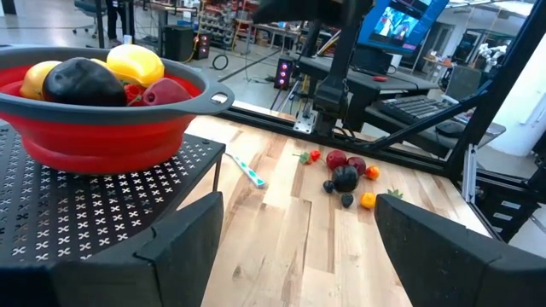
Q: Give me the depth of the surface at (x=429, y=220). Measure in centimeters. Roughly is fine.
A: 8 cm
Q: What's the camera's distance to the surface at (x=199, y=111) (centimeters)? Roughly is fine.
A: 21 cm
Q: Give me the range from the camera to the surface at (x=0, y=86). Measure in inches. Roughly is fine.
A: 9 in
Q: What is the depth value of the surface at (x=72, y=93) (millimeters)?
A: 201 mm
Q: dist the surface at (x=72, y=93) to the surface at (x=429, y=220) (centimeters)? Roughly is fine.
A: 24 cm
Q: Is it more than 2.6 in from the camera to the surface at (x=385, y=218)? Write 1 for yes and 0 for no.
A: 1
